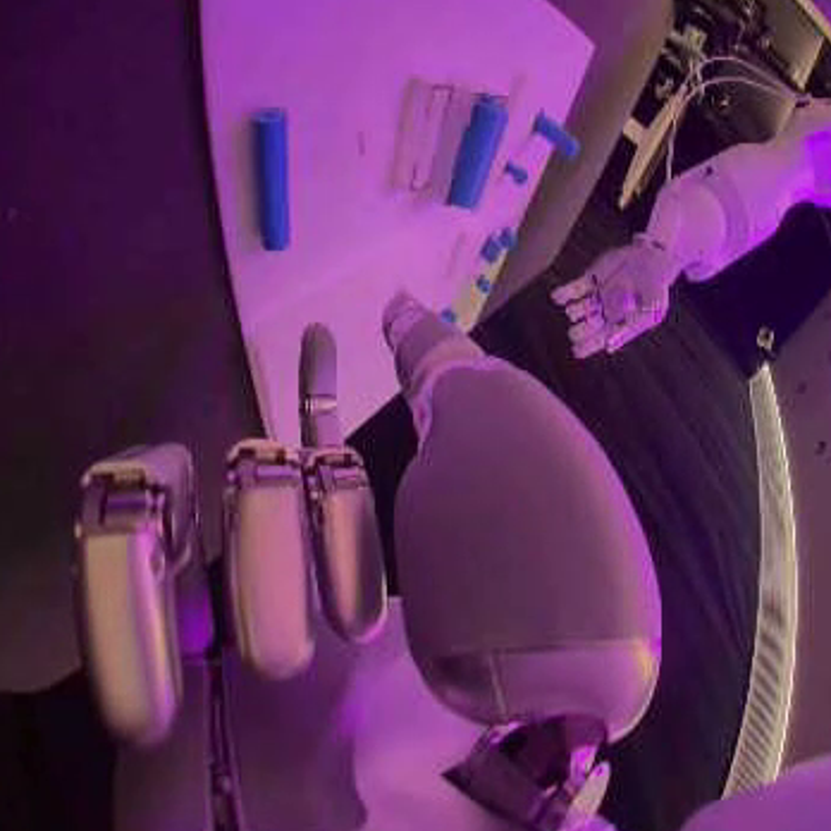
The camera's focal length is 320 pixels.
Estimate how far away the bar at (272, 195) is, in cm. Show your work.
True span ≈ 5.1 cm
Edge pixels: (269, 108), (274, 249)
Span in the image = √((274 − 269)² + (249 − 108)²) = 141 px
Distance = focal length × true span / span in the image = 320 × 5.1 / 141 = 11.6 cm
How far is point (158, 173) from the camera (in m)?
0.089
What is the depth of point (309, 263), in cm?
17.9
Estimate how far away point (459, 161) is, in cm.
18.5
